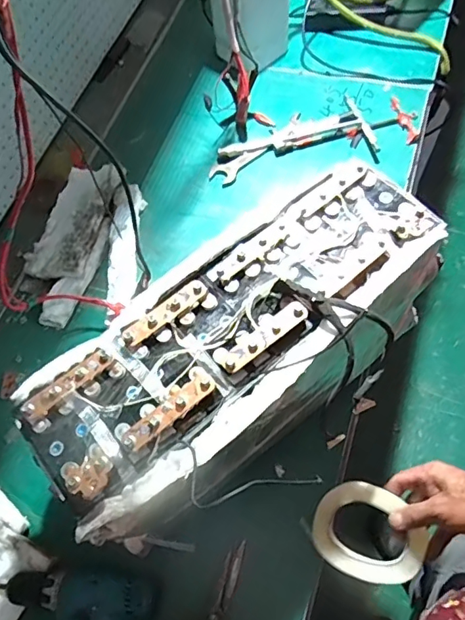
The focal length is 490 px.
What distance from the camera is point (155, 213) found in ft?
2.95

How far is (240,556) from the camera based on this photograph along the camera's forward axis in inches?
23.70

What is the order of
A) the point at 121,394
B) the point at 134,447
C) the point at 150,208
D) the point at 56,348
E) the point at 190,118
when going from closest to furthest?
1. the point at 134,447
2. the point at 121,394
3. the point at 56,348
4. the point at 150,208
5. the point at 190,118

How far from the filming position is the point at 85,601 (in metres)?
0.56

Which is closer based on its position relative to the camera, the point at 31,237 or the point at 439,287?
the point at 31,237

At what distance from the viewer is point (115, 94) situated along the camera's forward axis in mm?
1187

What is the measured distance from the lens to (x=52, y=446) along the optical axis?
476 millimetres

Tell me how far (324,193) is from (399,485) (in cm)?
35.4

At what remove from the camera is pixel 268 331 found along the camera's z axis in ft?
1.65

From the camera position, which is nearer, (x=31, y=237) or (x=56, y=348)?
(x=56, y=348)

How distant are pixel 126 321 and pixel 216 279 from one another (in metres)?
0.11

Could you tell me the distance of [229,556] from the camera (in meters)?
0.60

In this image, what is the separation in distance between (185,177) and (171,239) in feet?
0.45

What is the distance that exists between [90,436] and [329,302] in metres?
0.28

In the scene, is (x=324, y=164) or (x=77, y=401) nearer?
(x=77, y=401)

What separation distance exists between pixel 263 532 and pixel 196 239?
1.615 feet

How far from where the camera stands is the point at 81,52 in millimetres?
1134

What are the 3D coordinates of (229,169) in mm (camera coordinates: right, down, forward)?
(-6, -256, 924)

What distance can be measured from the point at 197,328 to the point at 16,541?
0.38 metres

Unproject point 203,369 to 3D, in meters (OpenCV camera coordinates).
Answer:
(-0.030, 0.062, 0.498)

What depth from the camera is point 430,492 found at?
1.740ft

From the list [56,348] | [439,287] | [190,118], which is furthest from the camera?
[439,287]

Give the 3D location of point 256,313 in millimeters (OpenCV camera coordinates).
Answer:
(26, 5, 531)
